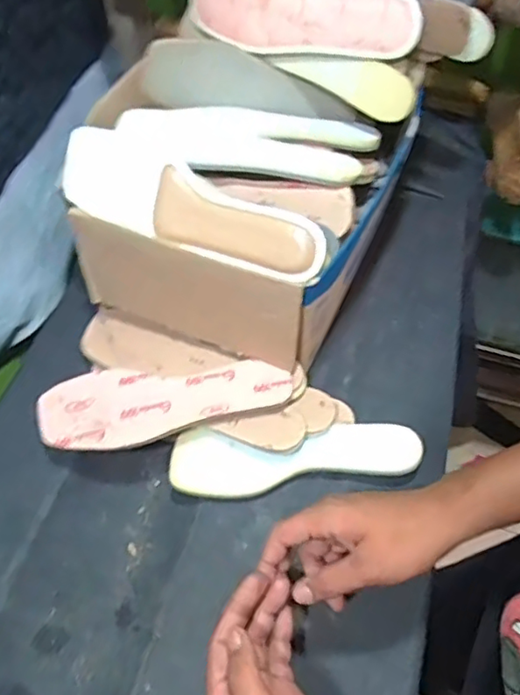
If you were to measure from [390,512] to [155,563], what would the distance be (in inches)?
10.53

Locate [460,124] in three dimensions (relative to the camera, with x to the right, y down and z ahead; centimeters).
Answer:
(29.3, -32.4, 84.9)

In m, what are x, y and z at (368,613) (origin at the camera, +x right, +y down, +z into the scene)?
(0.097, 0.236, 0.531)

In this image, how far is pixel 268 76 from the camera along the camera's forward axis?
63.2cm

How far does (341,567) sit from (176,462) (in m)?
0.220

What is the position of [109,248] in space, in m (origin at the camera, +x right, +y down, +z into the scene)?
(-0.139, -0.093, 0.569)

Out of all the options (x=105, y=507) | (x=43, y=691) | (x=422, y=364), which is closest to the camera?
(x=43, y=691)

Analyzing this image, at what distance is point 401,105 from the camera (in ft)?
1.987

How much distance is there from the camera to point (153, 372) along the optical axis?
2.019ft

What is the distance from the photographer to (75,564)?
581 millimetres

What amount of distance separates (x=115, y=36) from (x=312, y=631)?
0.879m

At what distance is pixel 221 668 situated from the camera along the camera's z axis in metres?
0.404

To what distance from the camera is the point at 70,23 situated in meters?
0.901

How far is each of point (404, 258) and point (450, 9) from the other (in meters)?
0.275

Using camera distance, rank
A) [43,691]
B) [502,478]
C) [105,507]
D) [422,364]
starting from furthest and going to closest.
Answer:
[422,364], [105,507], [43,691], [502,478]

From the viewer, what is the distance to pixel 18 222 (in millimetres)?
869

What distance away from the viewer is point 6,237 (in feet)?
2.833

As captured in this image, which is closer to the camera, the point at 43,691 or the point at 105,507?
the point at 43,691

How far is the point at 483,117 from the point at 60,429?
773 millimetres

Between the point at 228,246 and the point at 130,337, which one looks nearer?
the point at 228,246

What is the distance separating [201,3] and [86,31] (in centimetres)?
38.1

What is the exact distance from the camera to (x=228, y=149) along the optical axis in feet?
2.012
